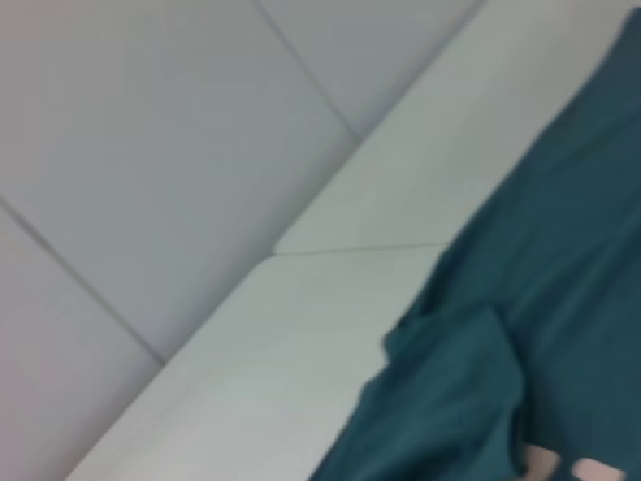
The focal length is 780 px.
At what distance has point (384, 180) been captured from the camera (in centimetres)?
89.1

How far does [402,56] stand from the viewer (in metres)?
1.11

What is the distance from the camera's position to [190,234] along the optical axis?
3.130 feet

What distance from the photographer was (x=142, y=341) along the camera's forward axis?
0.93 meters

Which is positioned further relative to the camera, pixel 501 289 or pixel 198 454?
pixel 198 454

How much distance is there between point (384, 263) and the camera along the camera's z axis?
2.391 ft

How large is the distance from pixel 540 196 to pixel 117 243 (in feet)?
1.63

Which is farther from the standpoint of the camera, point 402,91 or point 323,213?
point 402,91

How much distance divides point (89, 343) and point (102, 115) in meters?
0.26

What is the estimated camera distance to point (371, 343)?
0.63m

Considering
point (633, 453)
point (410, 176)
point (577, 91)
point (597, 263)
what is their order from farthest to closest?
point (410, 176) → point (577, 91) → point (597, 263) → point (633, 453)

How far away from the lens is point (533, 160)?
677mm

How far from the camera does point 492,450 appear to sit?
437 mm

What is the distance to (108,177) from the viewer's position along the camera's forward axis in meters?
0.90

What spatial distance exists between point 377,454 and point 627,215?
230mm

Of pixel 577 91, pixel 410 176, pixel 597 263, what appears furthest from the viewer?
pixel 410 176

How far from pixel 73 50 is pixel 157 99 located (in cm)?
10.8

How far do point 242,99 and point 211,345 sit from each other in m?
0.32

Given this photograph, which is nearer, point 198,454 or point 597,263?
point 597,263

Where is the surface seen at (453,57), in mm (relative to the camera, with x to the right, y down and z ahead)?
(179, -247, 1073)

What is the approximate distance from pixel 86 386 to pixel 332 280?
1.080 feet

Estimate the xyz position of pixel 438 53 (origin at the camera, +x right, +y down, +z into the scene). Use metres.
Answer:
(0.168, -0.266, 1.133)

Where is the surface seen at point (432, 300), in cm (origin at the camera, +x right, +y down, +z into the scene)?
(8.6, 4.7, 61.1)
